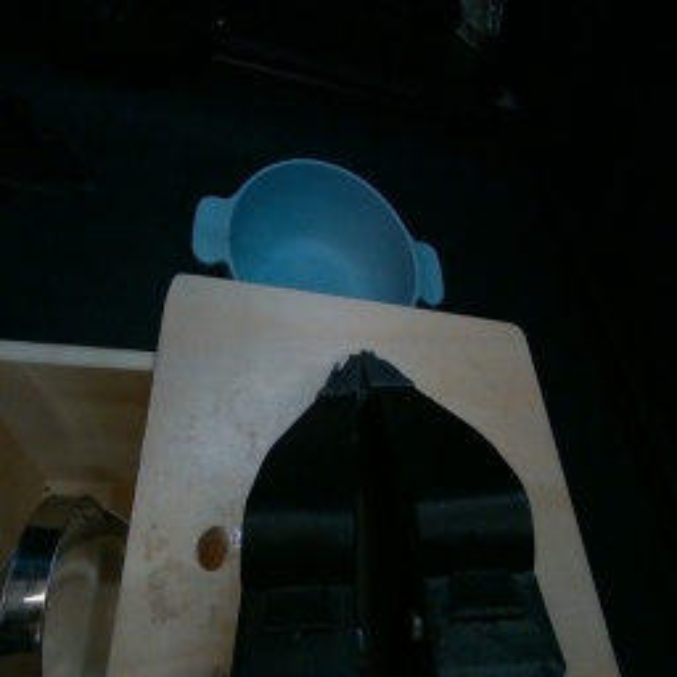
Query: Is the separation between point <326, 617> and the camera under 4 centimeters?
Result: Nope.
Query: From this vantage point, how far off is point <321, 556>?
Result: 7.0 centimeters.
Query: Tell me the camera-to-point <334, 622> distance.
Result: 6.7 centimeters.
